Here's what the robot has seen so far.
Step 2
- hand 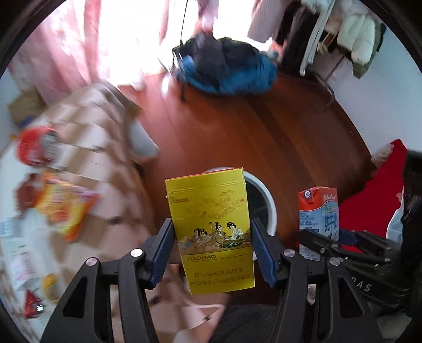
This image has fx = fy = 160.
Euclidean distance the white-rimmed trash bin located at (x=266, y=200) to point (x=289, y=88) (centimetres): 118.6
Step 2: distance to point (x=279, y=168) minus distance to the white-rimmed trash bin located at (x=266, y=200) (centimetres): 36.2
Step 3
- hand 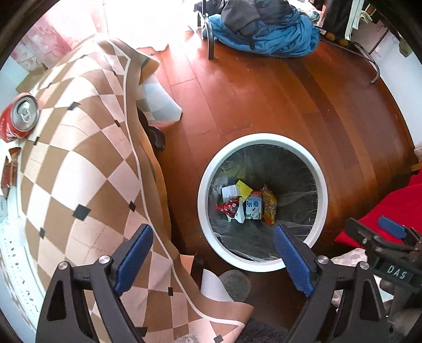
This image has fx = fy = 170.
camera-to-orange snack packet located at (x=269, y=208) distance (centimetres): 43.6
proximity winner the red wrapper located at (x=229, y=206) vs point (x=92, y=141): point (x=92, y=141)
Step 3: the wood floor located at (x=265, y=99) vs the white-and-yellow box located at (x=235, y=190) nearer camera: white-and-yellow box
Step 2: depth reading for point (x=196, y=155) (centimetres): 72.5
